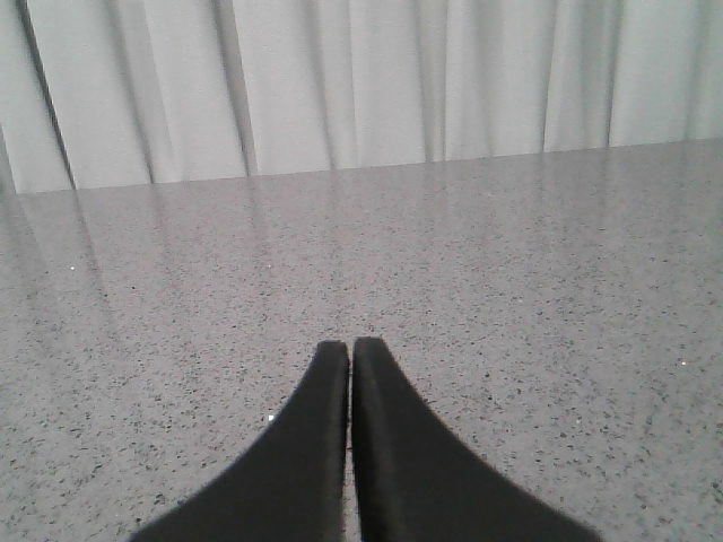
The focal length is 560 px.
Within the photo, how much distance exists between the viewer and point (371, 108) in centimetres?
72.4

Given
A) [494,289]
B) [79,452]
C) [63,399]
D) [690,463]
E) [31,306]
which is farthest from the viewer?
[31,306]

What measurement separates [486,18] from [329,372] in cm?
68.7

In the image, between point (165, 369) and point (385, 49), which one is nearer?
point (165, 369)

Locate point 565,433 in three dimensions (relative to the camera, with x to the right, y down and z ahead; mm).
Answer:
(101, 87, 262)

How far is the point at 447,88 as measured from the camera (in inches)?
28.06

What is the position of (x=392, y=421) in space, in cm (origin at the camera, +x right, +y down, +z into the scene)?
(0.7, 2.7, 8.5)

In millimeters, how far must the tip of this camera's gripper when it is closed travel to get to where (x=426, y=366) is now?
207

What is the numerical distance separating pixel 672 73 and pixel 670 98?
0.031 meters

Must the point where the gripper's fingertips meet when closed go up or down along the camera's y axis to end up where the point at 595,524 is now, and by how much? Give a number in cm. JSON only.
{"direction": "down", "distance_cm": 7.8}

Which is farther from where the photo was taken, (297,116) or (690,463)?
(297,116)

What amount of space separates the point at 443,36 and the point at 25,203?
575 millimetres

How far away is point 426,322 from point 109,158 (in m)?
0.562

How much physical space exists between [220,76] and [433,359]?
1.717 feet

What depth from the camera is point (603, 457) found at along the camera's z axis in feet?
0.809

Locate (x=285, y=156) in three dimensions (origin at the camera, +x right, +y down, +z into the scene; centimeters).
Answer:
(-8.6, -12.1, 75.0)

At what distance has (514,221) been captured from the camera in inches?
20.59

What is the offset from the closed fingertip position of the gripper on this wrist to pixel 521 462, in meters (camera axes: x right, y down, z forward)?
(0.076, 0.066, 0.127)

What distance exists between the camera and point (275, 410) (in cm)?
29.4

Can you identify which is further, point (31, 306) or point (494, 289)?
point (31, 306)

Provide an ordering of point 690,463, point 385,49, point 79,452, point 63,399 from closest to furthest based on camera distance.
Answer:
point 690,463 → point 79,452 → point 63,399 → point 385,49

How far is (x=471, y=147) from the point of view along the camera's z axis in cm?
74.4

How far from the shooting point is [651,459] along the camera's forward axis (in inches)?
9.60

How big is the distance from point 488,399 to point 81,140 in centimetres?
65.8

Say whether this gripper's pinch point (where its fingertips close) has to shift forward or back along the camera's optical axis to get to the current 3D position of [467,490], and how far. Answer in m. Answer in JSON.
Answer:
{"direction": "back", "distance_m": 0.053}

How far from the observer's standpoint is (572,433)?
0.261 m

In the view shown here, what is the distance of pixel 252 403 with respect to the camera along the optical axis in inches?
11.90
